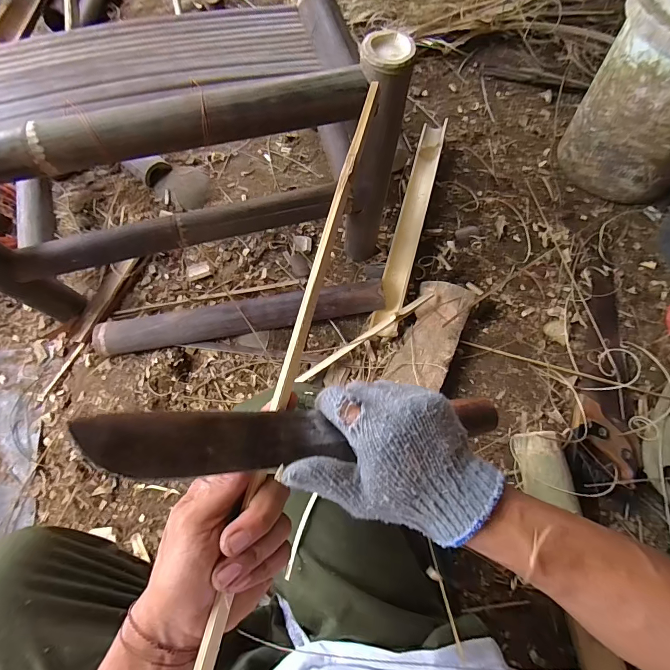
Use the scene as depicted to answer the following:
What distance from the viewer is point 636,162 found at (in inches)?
29.46

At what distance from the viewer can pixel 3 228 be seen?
33.64 inches

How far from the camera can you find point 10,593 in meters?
0.306

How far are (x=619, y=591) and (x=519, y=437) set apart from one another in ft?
1.386

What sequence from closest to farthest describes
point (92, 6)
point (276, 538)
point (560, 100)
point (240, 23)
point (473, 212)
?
point (276, 538) < point (240, 23) < point (473, 212) < point (560, 100) < point (92, 6)

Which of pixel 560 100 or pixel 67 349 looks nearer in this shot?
pixel 67 349

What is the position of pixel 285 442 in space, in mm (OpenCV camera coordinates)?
(-34, 73, 255)

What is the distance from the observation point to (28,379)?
72.1 cm

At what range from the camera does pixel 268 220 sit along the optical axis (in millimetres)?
653

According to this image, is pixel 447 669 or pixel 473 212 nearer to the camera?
pixel 447 669

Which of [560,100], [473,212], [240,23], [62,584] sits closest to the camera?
[62,584]

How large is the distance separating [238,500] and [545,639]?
63.5 cm

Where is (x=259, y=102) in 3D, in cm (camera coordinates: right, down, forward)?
(-9.0, -27.5, 44.9)

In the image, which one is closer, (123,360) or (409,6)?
(123,360)

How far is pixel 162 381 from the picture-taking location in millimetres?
731

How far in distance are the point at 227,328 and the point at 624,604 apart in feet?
2.119

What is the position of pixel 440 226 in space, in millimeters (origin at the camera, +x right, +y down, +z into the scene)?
(234, -240, 839)

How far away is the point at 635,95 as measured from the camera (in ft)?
2.220

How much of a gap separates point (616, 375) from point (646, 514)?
0.241 metres

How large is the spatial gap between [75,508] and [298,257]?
2.045 ft

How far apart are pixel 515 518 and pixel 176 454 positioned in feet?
0.758

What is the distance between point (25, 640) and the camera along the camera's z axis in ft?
0.971

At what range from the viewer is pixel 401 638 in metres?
0.353
